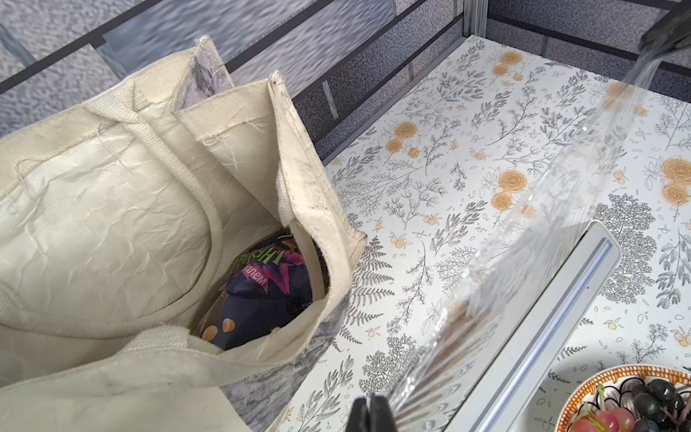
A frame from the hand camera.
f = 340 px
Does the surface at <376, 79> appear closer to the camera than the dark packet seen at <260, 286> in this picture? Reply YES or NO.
NO.
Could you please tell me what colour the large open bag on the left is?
Cream or off-white
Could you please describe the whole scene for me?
An open fabric bag with a shiny printed packet inside stands on a surface covered in a botanical pattern. To its right, clear plastic film is stretched up from a long dispenser, and part of a container of grapes shows in the bottom right corner. Grey brick-patterned panels enclose the surface at the back.
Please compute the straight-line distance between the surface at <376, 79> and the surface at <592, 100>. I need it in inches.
The straight-line distance between the surface at <376, 79> and the surface at <592, 100> is 14.8 inches.
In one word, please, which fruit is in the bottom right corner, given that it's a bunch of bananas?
Grapes
